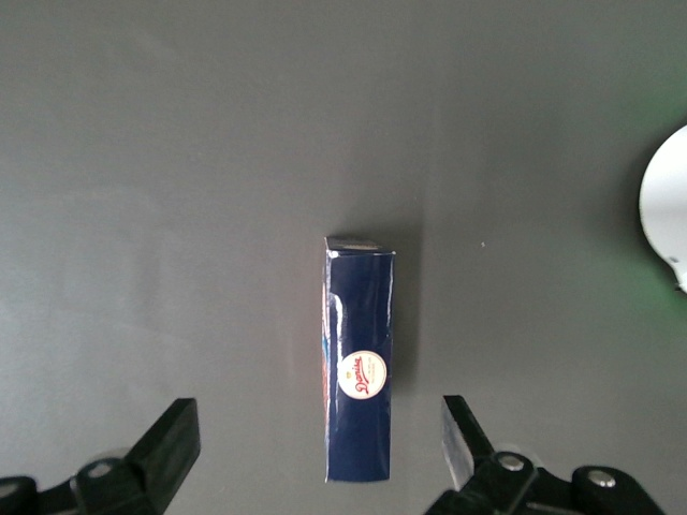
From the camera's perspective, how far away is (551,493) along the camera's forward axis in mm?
98

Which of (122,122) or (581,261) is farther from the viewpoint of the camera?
(581,261)

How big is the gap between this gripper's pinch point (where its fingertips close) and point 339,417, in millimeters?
112

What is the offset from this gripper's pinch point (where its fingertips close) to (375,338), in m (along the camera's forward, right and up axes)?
(0.097, 0.030, 0.005)

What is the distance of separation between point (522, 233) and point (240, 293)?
267 millimetres

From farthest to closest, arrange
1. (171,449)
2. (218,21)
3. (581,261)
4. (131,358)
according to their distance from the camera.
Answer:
(581,261) > (131,358) > (218,21) > (171,449)

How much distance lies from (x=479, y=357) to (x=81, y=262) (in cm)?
37.5

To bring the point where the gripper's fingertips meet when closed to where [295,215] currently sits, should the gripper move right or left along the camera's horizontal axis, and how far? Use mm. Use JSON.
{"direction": "left", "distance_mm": 33}

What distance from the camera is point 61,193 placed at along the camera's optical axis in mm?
352

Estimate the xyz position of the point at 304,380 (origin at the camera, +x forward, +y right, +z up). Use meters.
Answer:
(0.391, -0.040, -0.110)

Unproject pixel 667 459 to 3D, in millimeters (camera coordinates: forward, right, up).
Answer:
(438, 338, -207)

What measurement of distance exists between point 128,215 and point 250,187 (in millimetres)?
108

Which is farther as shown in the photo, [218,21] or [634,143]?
[634,143]

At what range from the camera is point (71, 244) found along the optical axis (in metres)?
0.358

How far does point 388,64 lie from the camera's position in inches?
14.21

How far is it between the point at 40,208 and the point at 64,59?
125 millimetres

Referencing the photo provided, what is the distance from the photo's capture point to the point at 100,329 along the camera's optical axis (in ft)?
1.212

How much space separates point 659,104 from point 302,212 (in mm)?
347

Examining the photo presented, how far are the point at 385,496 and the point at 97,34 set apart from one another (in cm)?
49.1

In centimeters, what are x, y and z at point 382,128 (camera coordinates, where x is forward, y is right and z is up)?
(36.8, 3.2, 12.0)

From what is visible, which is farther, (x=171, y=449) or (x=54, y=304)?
(x=54, y=304)

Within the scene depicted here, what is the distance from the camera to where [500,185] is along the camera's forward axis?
38.4 cm

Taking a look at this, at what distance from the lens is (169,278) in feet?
1.210

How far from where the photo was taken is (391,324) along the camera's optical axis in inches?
10.40

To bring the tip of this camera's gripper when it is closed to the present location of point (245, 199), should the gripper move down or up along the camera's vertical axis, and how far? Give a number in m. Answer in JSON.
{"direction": "up", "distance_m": 0.109}

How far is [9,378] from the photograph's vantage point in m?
0.368

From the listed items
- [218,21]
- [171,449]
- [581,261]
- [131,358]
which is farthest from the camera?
[581,261]
